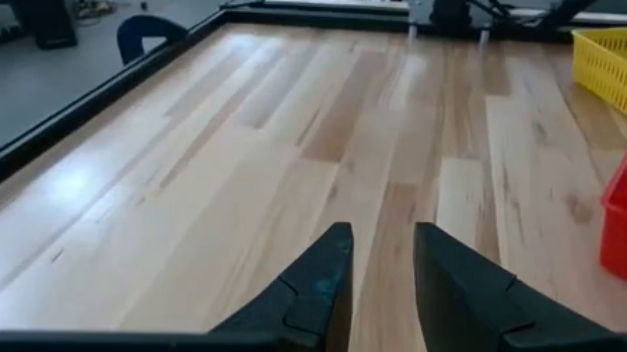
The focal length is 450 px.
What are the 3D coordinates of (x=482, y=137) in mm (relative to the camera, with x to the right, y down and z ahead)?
(166, -38, 434)

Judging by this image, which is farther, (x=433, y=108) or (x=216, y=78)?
(x=216, y=78)

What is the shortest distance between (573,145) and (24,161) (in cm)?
50.7

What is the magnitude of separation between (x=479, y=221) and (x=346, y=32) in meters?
0.46

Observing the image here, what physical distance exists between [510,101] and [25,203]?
1.569 feet

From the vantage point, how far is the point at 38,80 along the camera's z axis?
2850mm

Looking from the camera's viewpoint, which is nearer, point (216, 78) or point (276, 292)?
point (276, 292)

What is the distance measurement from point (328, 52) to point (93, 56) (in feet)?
9.77

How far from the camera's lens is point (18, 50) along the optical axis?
3.28m

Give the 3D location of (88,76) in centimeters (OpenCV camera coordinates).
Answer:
(-137.5, -61.7, 286.6)

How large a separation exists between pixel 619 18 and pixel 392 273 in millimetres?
662

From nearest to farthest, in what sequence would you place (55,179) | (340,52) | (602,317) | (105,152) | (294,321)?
1. (294,321)
2. (602,317)
3. (55,179)
4. (105,152)
5. (340,52)

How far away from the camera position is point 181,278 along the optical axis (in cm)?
30.5

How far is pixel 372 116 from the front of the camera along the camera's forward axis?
1.571 feet

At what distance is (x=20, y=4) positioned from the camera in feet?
10.28

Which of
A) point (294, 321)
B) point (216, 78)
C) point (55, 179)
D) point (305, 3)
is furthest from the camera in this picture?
point (305, 3)

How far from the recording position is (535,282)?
28.4 cm

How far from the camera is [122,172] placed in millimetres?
409

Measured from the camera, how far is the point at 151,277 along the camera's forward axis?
30.6 cm

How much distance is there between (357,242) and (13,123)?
2.61 metres

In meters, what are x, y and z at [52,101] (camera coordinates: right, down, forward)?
(-1.433, -0.414, 2.584)

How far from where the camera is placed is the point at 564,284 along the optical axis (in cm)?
28.1

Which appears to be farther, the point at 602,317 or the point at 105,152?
the point at 105,152
